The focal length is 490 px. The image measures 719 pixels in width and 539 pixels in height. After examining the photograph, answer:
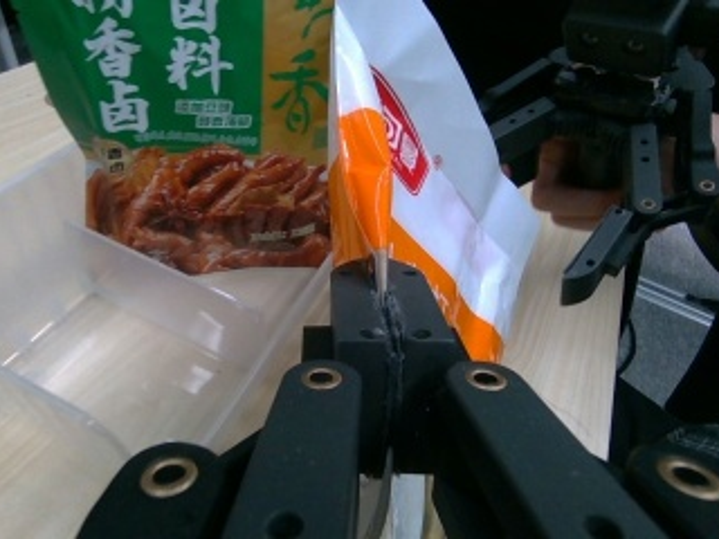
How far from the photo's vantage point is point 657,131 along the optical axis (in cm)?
22.8

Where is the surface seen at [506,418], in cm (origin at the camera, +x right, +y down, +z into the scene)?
(1.9, 1.9, 6.5)

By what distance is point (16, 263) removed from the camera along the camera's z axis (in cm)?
24.2

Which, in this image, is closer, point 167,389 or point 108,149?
point 108,149

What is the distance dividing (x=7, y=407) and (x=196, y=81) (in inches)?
7.16

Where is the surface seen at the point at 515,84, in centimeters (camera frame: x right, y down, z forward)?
(7.8, -9.3, 25.0)

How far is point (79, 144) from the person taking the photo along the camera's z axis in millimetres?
248

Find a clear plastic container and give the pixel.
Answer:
[23,279]

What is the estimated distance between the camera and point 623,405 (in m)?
0.40

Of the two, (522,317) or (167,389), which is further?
(522,317)

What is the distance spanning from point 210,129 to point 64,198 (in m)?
0.09

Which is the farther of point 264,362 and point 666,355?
point 666,355

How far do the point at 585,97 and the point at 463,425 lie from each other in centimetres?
21.9

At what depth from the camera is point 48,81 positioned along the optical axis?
224mm

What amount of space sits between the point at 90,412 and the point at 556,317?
0.31m

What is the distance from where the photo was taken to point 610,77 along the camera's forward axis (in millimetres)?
237

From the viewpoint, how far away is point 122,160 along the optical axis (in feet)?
0.81

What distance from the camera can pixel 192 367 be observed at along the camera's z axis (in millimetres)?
275
